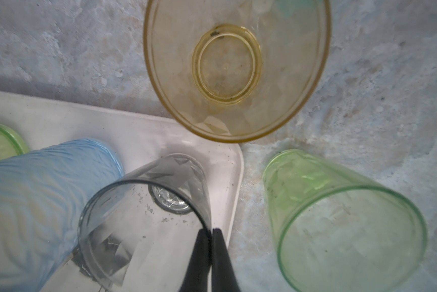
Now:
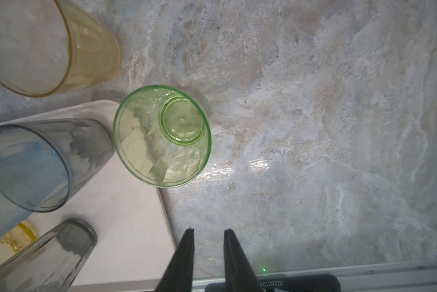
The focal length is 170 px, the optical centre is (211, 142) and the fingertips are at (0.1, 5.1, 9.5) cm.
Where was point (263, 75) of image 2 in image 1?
[402, 165]
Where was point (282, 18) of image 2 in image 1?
out of view
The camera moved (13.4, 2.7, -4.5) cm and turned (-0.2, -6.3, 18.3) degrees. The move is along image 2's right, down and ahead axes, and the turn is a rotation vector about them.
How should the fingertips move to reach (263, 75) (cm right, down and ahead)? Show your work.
Same point in image 1: (402, 165)
Lens distortion: small
Without the rotation = (402, 165) rotated by (0.2, 6.3, -18.3) degrees = (447, 94)
Parallax in x = 447 − 263 = 184 px
Pixels from centre = 447 − 211 = 236 px
Depth = (focal length × move right − pixels from centre × move ahead) ÷ parallax = (170 × 13.4 − 236 × (-4.5)) ÷ 184 = (2278 − (-1062)) ÷ 184 = 3340 ÷ 184 = 18.2 cm
Right of the camera ≈ 5.6 cm
Down from the camera ≈ -6.7 cm
Offset = (right, down, depth) − fingertips = (5.6, -6.7, 18.2) − (0.1, 5.1, 9.5) = (5.5, -11.8, 8.7) cm
If I closed now, would that point be between the fingertips? no
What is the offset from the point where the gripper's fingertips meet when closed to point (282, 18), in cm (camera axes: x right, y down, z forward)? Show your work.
Same point in image 1: out of view, so can't triangulate
Depth ≈ 16.6 cm
Right of the camera ≈ 7.0 cm
Down from the camera ≈ -11.3 cm
Offset = (right, down, depth) − fingertips = (7.0, -11.3, 16.6) − (0.1, 5.1, 9.5) = (6.9, -16.4, 7.1) cm
If I closed now, would that point be between the fingertips? no
